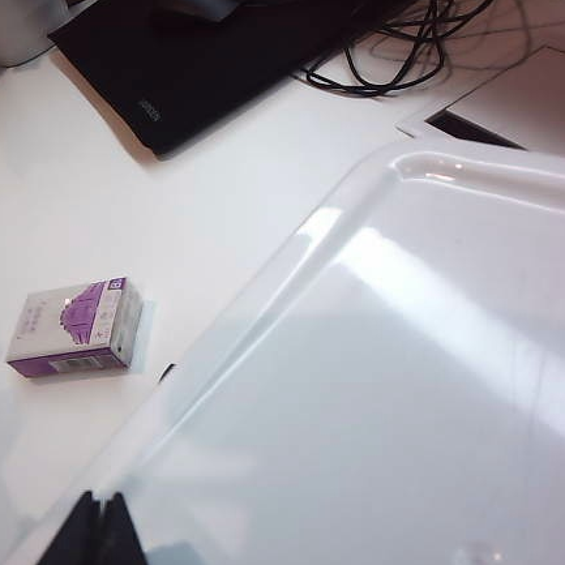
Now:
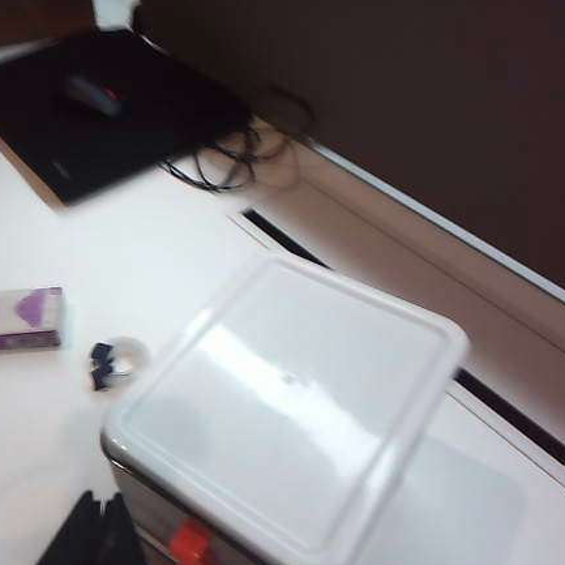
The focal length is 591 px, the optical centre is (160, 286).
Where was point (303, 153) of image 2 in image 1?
[540, 4]
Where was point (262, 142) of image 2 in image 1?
[462, 6]
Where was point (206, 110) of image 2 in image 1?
out of view
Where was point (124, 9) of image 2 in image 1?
out of view
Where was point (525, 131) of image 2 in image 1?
out of view
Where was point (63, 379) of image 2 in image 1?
[123, 423]
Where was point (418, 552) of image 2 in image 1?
out of view
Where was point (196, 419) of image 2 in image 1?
out of view
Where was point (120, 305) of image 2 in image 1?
[219, 297]
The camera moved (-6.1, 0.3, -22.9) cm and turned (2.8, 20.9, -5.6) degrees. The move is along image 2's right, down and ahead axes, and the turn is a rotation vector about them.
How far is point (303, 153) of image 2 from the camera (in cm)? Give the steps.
Same point in image 1: (540, 4)
Lens distortion: small
Without the rotation = (540, 4) rotated by (-2.8, -20.9, 5.6) degrees = (299, 99)
Parallax in y = 99 - 153 = -54 px
Pixels from centre = 99 - 286 = -187 px
Depth = (focal length * move down - pixels from centre * move ahead) / parallax = (591 * 0.3 - (-187) * (-22.9)) / (-54) = (177.3 - 4282.3) / (-54) = -4105 / (-54) = 76.0 cm
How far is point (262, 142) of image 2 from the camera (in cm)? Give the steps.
Same point in image 1: (462, 6)
Lens distortion: small
Without the rotation = (462, 6) rotated by (-2.8, -20.9, 5.6) degrees = (241, 86)
Parallax in y = 86 - 142 = -56 px
Pixels from centre = 86 - 286 = -200 px
Depth = (focal length * move down - pixels from centre * move ahead) / parallax = (591 * 0.3 - (-200) * (-22.9)) / (-56) = (177.3 - 4580) / (-56) = -4402.7 / (-56) = 78.6 cm
